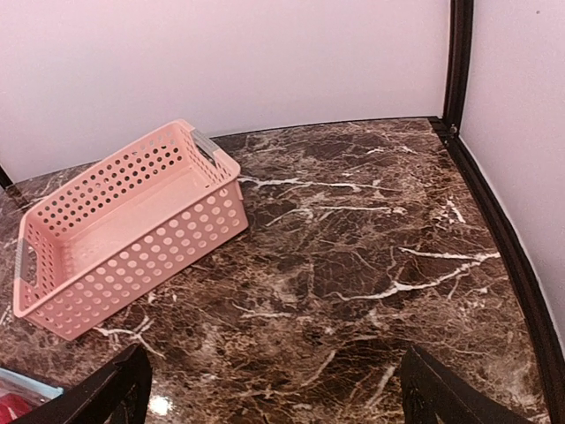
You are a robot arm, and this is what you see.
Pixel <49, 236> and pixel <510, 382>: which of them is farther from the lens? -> pixel <49, 236>
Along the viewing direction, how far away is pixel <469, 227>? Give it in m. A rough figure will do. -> about 0.30 m
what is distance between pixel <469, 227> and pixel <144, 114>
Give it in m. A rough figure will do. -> about 0.59 m
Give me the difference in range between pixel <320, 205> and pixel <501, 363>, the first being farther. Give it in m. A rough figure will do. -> about 0.18 m
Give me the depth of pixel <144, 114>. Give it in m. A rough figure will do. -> about 0.55 m
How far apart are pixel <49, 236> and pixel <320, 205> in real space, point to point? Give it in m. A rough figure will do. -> about 0.41 m
